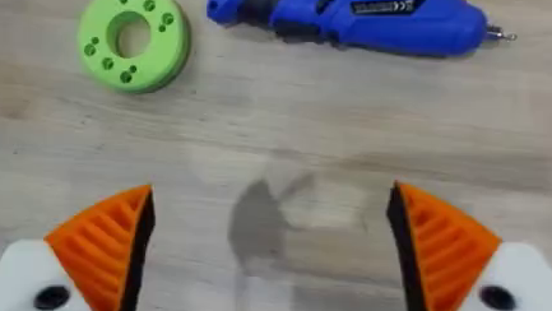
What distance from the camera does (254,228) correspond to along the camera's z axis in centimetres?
37.6

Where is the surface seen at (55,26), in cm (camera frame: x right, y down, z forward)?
(-19.1, -11.2, 40.2)

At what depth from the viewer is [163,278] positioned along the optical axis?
38.1 cm

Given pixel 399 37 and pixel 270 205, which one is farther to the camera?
pixel 270 205

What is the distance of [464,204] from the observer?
1.187 feet

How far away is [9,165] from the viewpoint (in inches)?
15.73

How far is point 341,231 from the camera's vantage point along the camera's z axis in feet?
1.212

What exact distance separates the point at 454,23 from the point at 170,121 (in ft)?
0.747

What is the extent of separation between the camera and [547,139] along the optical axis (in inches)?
14.11

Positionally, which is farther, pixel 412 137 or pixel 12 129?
pixel 12 129

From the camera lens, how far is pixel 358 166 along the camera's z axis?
37.1 cm

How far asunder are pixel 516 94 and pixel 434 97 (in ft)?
0.200

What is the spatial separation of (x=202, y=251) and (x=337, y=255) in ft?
0.360

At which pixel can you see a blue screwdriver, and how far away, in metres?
(351, 13), 0.336 metres

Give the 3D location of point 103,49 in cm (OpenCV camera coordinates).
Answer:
(-13.9, -8.6, 37.5)

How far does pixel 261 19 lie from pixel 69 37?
17.3 cm

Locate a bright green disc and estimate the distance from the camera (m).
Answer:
(133, 37), 0.392 m

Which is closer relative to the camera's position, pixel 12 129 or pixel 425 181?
pixel 425 181

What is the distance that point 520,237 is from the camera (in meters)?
0.356
